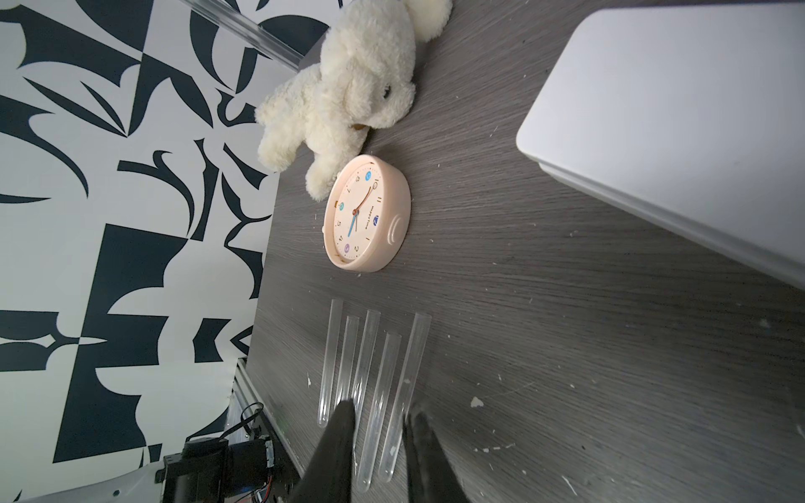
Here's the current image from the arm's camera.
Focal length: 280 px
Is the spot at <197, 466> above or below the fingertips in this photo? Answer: The spot at <197, 466> appears below the fingertips in the photo.
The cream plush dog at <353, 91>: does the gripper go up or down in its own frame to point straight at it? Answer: It's up.
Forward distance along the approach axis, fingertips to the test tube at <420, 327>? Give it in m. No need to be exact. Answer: 0.14 m more.
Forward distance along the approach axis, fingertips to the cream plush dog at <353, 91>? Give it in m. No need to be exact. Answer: 0.24 m more.
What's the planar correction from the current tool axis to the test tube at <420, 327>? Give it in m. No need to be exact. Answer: Go 0.03 m right and 0.08 m down.
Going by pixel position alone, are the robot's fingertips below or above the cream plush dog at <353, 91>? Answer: In the image, the robot's fingertips are below the cream plush dog at <353, 91>.
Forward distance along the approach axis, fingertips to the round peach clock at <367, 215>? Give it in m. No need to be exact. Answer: 0.22 m more.
